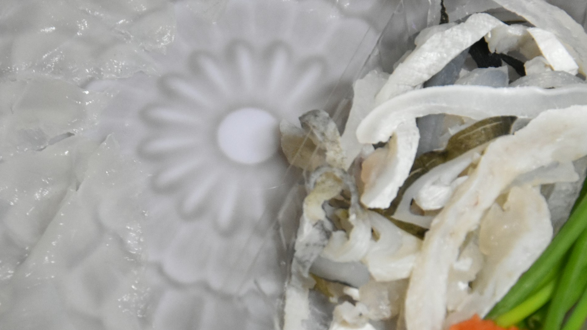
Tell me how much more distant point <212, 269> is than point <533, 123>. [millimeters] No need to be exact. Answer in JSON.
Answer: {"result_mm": 33}
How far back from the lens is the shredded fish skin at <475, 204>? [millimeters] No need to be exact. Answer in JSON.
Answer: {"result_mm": 191}
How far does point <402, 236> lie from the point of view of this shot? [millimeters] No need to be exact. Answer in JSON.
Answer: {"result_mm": 200}
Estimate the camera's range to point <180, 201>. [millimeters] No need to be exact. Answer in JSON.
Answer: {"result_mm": 225}
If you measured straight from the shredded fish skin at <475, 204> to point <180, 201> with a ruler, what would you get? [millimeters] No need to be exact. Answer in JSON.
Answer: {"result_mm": 72}
